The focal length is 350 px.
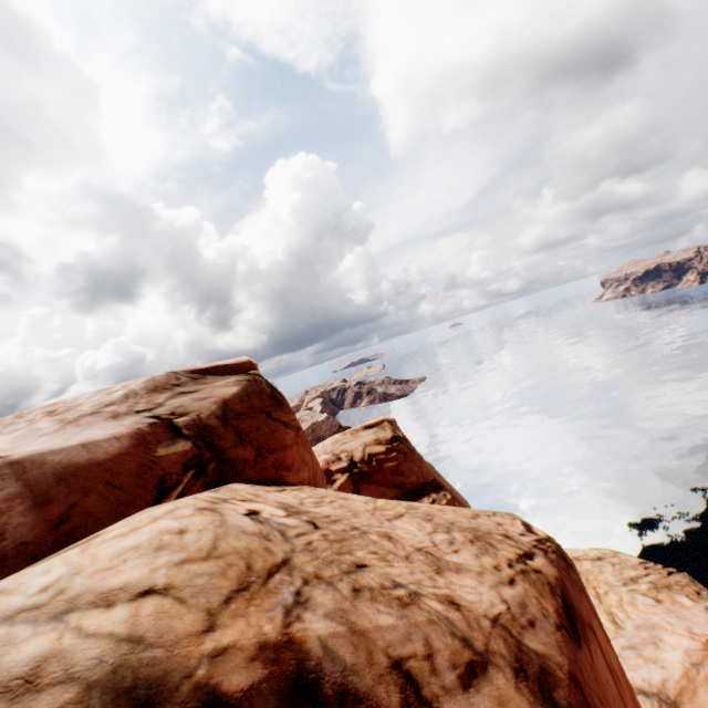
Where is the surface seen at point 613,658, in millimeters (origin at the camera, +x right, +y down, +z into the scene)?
(5221, 6134, 7125)

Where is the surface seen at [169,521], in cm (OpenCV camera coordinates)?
(-255, 232, 489)

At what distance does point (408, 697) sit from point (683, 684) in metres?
12.4

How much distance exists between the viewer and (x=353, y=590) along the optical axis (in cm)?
449

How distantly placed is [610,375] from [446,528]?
299 feet

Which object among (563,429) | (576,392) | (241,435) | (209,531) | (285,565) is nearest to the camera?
(285,565)

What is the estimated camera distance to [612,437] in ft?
177

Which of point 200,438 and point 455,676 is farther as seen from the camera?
point 200,438

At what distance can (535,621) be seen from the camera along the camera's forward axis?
5125 mm

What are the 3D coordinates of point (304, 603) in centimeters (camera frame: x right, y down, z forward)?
(-55, 278, 395)

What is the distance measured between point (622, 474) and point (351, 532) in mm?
52475

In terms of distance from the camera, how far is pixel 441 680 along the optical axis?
357 centimetres

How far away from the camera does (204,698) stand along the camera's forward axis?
8.68 feet

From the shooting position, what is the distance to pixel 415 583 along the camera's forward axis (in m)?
5.10

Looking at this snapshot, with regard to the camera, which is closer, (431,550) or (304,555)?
(304,555)

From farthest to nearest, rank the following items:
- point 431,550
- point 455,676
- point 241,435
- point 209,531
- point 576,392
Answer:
point 576,392 > point 241,435 > point 431,550 > point 209,531 > point 455,676

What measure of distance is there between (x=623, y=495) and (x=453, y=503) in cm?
3027

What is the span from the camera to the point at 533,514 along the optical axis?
4275cm

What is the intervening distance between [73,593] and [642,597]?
55.0 feet

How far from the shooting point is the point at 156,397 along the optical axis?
420 inches

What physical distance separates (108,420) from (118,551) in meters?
6.04

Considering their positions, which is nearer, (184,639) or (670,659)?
(184,639)

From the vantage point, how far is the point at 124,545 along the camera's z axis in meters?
4.20
